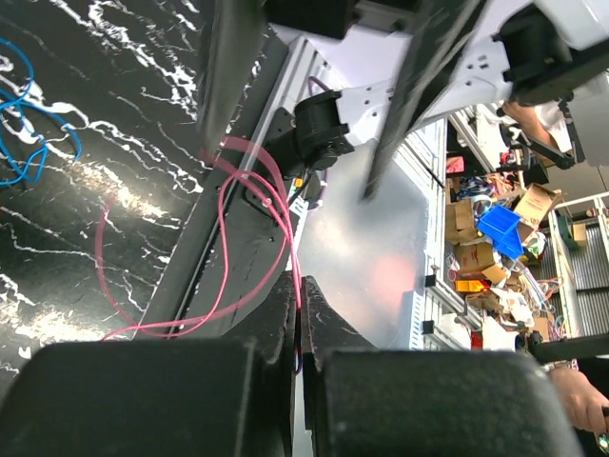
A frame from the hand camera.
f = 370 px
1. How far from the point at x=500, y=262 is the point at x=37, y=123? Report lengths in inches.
roughly 109.5 in
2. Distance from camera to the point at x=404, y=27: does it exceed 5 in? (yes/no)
yes
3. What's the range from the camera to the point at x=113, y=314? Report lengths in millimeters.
roughly 370 mm
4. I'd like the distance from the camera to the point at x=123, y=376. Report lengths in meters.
roughly 0.033 m
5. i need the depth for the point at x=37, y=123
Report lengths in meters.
roughly 0.363 m
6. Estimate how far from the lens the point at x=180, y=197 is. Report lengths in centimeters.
roughly 45.7 cm
